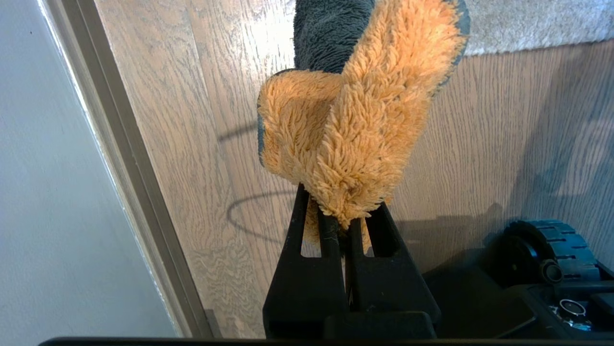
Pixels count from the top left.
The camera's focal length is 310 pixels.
Query: Compute the depth of the floor at (192,144) in camera coordinates.
Result: 475 mm
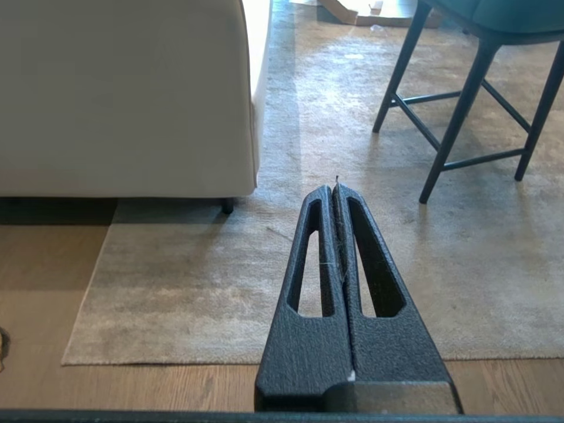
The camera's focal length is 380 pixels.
Query: Compute the depth of point (559,387) in camera coordinates.
Result: 849 mm
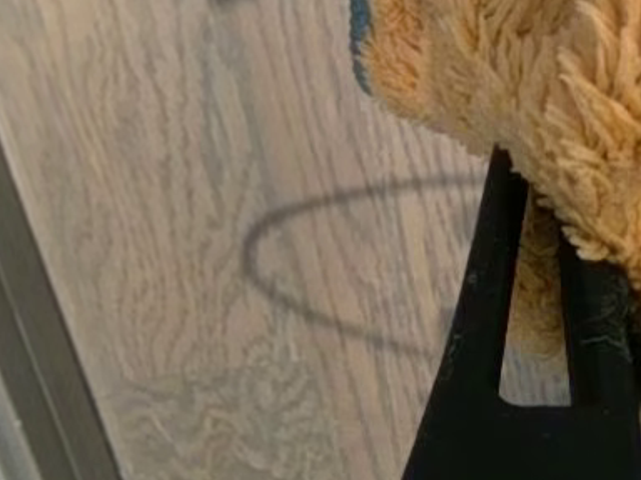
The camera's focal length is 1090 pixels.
Query: Compute the depth of point (289,167) in camera coordinates.
Result: 518 mm
